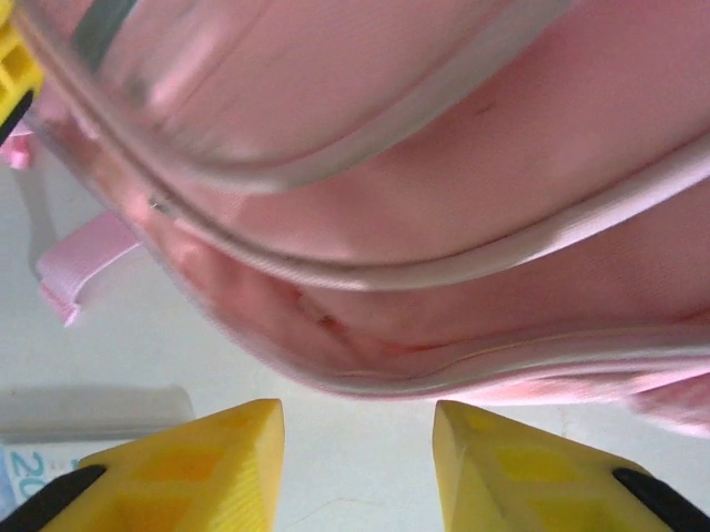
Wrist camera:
Pixel (666,451) and the loose pink strap at (83,267): how much farther off is the second one? Roughly is fine.
6cm
does pixel (251,483) sit closer to the lens than pixel (120,333) does
True or false?
true
How much further from the lens than pixel (243,415) is pixel (374,497)? Roughly is fine.
11cm
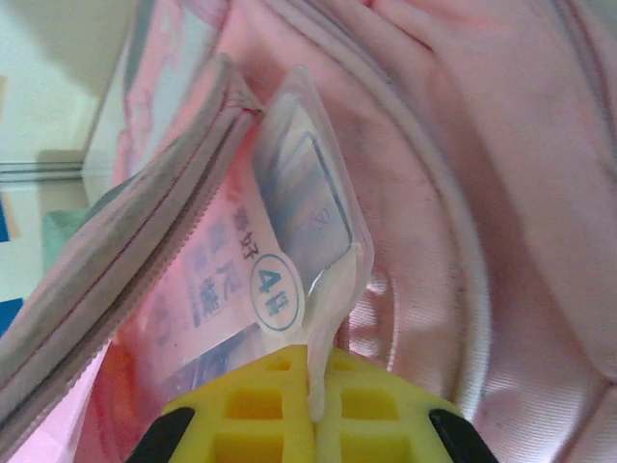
Pixel (436,420) and pixel (77,114): how much farther off is the second one? Roughly is fine.
57cm
does pixel (248,411) sit closer to the lens than pixel (51,209) does
True or false?
true
How much further from the lens than pixel (424,401) is pixel (90,133)? Roughly is fine.
61cm
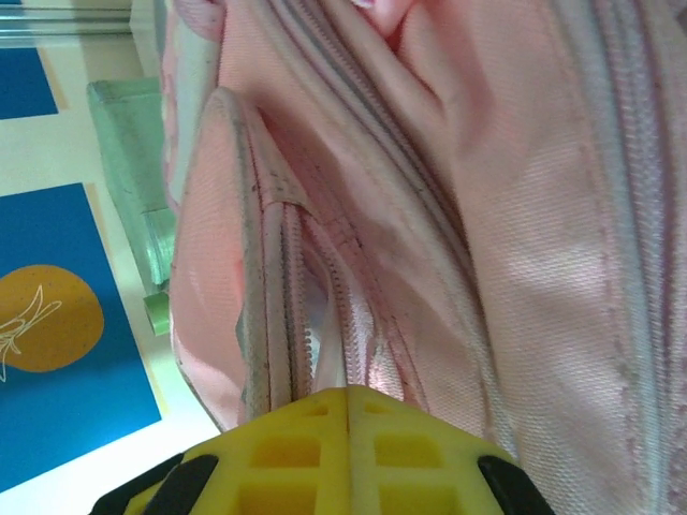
Pixel (248,447) and pixel (39,44): how much farther off is the second one? Roughly is fine.
56cm
does pixel (48,238) sit closer to the lens than pixel (294,456) does
True or false?
false
